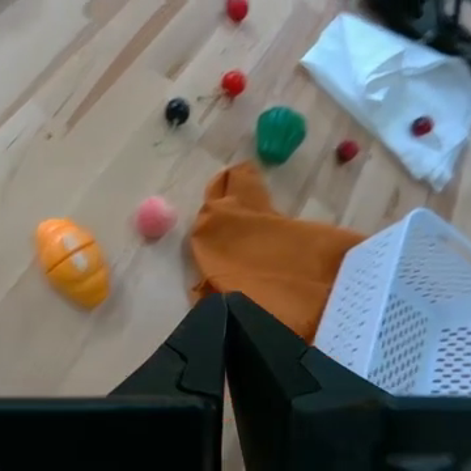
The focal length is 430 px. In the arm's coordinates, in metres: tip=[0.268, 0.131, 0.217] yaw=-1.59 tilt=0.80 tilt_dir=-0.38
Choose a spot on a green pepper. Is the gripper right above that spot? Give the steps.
Green pepper: at (281, 123)
Spot straight below the gripper: (100, 377)
Gap right in the image ≈ 0.148 m
Gap up in the image ≈ 0.231 m
Image right, in the arm's axes = (cos(yaw), sin(yaw)) = (cos(-1.59), sin(-1.59)) = (-0.019, -1.000)
Image up, in the arm's axes = (-sin(yaw), cos(yaw)) = (1.000, -0.019)
Move = gap right · image right + gap up · image up = 0.148 · (-0.019, -1.000) + 0.231 · (1.000, -0.019) = (0.228, -0.152) m
New position = tip + move = (0.268, 0.131) + (0.228, -0.152) = (0.496, -0.021) m
Length of the move = √(0.228² + (-0.152)²) = 0.274 m
Lined up (within 0.02 m)? 0.274 ≥ 0.02, so no
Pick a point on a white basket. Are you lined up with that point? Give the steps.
White basket: at (423, 327)
Spot straight below the gripper: (100, 377)
Gap right in the image ≈ 0.319 m
Gap up in the image ≈ 0.054 m
Image right, in the arm's axes = (cos(yaw), sin(yaw)) = (cos(-1.59), sin(-1.59)) = (-0.019, -1.000)
Image up, in the arm's axes = (-sin(yaw), cos(yaw)) = (1.000, -0.019)
Move = gap right · image right + gap up · image up = 0.319 · (-0.019, -1.000) + 0.054 · (1.000, -0.019) = (0.048, -0.320) m
New position = tip + move = (0.268, 0.131) + (0.048, -0.320) = (0.316, -0.189) m
Length of the move = √(0.048² + (-0.320)²) = 0.324 m
Lined up (within 0.02 m)? 0.324 ≥ 0.02, so no
